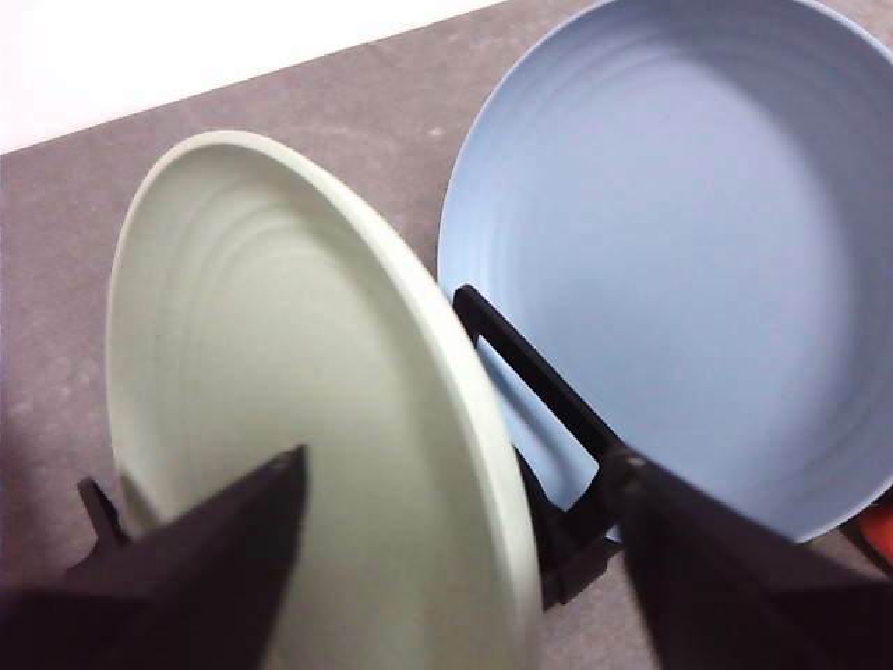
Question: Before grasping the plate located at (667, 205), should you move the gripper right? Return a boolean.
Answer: True

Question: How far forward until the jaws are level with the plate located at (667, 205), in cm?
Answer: 12.7

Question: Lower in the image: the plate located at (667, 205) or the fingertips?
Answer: The fingertips

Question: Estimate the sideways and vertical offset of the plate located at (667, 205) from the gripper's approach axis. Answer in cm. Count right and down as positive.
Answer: [8.0, -3.4]

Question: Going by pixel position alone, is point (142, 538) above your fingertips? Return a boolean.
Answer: False

